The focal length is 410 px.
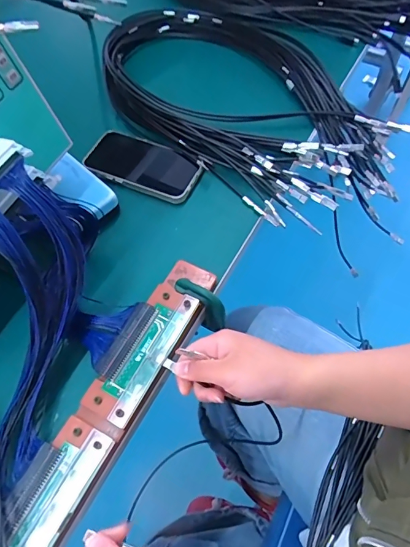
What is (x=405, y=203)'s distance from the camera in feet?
4.83

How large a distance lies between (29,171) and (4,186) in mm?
52

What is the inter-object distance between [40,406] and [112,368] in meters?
0.07

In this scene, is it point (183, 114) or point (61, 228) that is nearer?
point (61, 228)

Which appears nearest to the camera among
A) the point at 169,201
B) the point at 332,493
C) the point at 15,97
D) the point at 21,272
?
the point at 21,272

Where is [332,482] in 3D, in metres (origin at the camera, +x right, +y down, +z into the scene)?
(0.136, 0.224, 0.438)

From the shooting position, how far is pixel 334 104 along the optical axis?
0.55m

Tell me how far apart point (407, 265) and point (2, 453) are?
61.59 inches

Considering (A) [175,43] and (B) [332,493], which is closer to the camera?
(B) [332,493]

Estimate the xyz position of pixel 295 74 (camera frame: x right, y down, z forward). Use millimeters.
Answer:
(127, -279, 572)

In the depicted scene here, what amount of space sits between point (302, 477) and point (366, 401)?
8.87 inches

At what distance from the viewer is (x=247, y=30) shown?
614 mm

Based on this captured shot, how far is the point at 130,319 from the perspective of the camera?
40.8 cm

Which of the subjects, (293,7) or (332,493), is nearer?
(332,493)

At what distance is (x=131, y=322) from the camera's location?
406 millimetres

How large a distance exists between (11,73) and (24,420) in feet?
1.00

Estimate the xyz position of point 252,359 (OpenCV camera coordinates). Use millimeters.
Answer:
(41, 74, 356)

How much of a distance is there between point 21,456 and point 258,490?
513 mm

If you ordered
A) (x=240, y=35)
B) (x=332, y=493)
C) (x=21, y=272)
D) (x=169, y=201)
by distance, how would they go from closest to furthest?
1. (x=21, y=272)
2. (x=332, y=493)
3. (x=169, y=201)
4. (x=240, y=35)

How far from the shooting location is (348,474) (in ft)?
1.42

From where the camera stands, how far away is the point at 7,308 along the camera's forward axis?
43.8 cm

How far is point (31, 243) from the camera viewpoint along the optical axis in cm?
36.6

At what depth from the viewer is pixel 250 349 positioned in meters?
0.37
